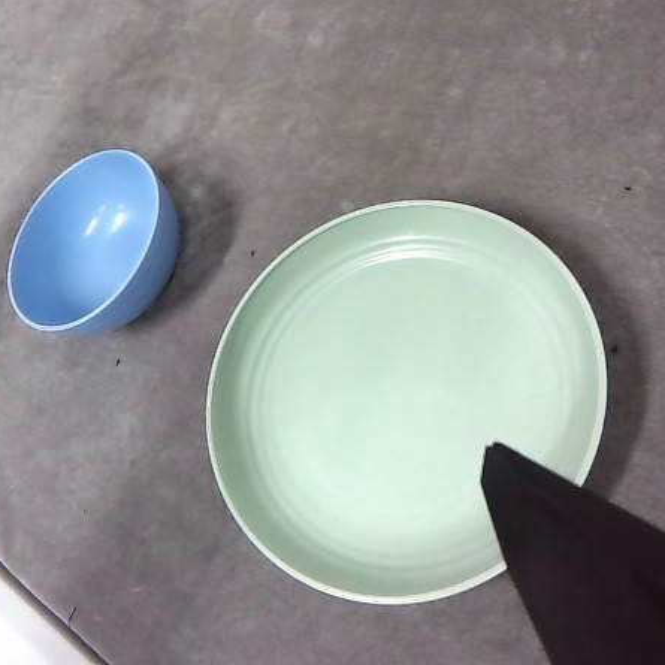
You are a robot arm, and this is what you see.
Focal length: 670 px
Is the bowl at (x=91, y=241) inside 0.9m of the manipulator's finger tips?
yes
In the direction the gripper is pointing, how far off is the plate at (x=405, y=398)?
Estimated 7.7in.
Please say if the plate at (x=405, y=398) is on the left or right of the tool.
Right, that's it.
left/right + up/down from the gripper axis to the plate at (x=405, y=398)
You'd move 3.4in to the right and 3.8in down.
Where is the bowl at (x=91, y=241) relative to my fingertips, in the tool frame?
Move the gripper 4.3in to the left, 2.7in down and 15.3in forward.
